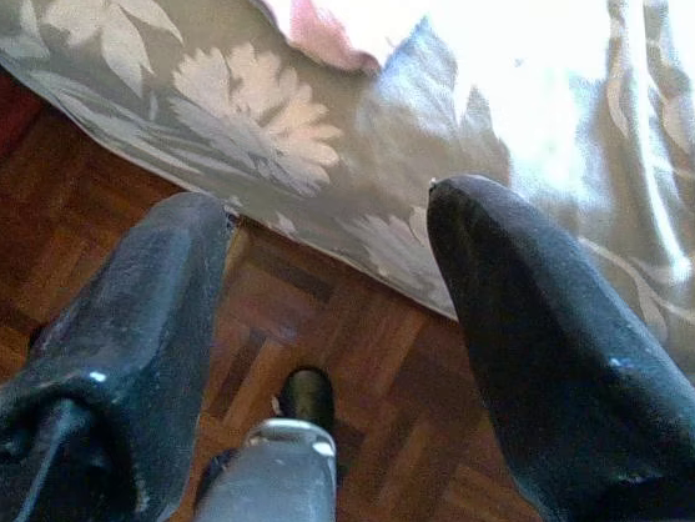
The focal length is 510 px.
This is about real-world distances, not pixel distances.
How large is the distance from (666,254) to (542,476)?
0.256 metres

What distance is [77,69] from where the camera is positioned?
1.030ft

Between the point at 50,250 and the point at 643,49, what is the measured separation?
28.75 inches

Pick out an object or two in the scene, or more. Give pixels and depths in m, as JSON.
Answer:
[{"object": "grey floral sheet", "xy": [242, 124], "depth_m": 0.295}]

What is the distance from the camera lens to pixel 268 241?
0.700 m

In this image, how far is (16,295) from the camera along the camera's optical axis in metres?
0.692

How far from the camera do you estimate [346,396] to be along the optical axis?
70.0 cm

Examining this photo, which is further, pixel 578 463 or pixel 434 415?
pixel 434 415

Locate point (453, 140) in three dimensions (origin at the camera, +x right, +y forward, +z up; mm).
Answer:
(57, 271, 66)

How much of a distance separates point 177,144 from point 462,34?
22.4cm

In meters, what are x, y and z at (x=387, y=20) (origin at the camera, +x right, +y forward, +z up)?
(0.020, 0.245, 0.121)

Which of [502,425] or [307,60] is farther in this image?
[307,60]

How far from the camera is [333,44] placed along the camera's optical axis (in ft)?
0.798

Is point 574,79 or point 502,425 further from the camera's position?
point 574,79

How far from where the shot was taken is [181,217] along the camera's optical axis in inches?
2.98

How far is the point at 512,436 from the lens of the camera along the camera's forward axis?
0.245 ft

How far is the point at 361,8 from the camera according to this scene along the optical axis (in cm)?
23.9

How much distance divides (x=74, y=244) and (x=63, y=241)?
0.056 feet
